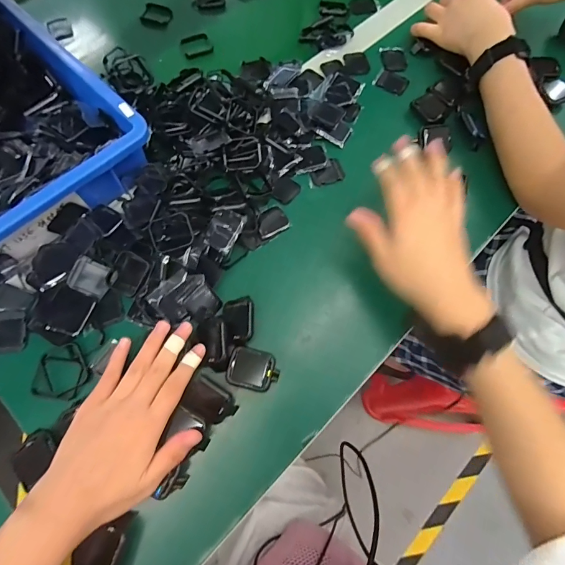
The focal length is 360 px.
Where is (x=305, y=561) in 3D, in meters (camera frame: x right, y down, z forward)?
(0.024, 0.293, 0.395)

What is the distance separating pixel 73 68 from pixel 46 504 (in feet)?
1.38

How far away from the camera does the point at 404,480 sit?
3.348ft

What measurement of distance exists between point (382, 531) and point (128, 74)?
1173 millimetres

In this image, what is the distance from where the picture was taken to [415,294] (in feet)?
1.05

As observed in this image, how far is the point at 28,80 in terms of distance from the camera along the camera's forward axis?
42.1 centimetres

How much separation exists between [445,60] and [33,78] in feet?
1.78

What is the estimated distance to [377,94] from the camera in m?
0.48

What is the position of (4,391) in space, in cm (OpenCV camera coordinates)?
(-26.2, 10.2, 34.0)

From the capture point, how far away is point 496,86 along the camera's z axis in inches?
16.46

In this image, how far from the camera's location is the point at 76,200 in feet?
1.18

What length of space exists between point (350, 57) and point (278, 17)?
142 mm

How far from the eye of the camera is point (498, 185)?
0.44 metres

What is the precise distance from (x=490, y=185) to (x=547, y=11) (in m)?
0.36

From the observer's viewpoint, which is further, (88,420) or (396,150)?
(396,150)

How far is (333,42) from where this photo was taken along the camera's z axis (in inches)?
19.70

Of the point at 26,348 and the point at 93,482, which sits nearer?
the point at 93,482

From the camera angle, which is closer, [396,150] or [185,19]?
[396,150]

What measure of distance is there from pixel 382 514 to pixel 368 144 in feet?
3.27

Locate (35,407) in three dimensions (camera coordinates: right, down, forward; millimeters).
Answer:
(-232, 116, 339)

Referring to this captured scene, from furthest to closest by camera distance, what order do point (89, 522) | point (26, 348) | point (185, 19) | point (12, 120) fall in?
point (185, 19), point (12, 120), point (26, 348), point (89, 522)

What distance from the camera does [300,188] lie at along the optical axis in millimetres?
423

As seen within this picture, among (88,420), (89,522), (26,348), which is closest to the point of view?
(89,522)
